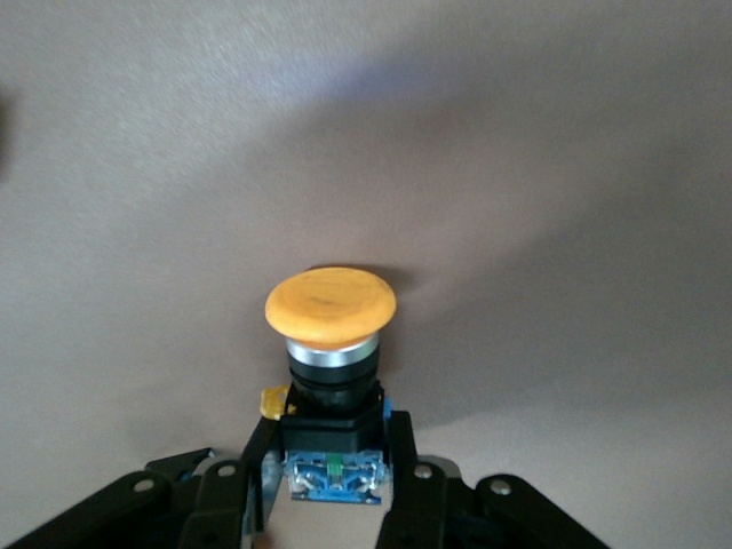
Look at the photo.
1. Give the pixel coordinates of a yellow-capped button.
(331, 309)
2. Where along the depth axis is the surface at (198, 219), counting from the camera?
14.6 cm
